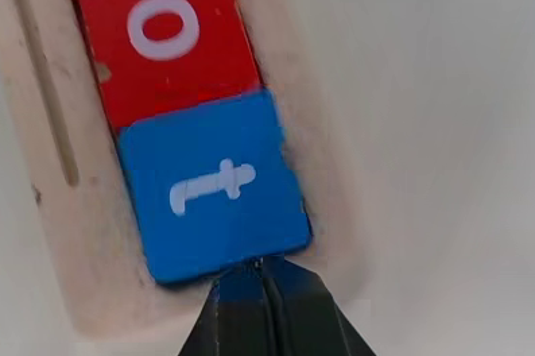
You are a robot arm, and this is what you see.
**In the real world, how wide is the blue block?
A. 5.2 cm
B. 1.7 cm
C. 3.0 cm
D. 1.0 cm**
C

